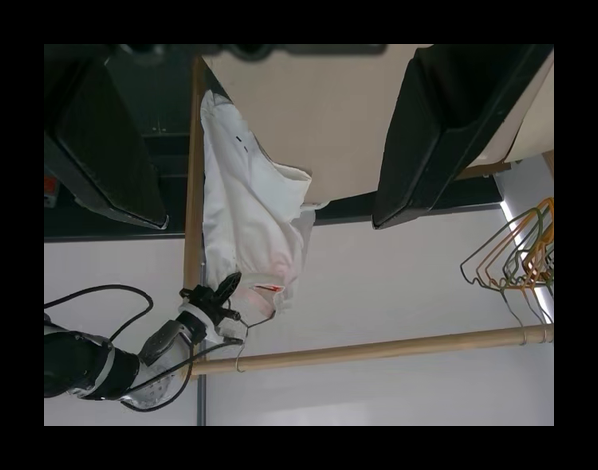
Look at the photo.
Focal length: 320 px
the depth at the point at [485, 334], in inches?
approximately 22.6 in

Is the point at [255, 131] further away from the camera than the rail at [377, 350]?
nope

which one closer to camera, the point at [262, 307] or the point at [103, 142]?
the point at [103, 142]

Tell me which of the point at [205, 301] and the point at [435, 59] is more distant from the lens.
the point at [205, 301]

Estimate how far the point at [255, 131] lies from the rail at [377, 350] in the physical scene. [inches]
approximately 17.9 in

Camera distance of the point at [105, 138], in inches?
approximately 2.9 in

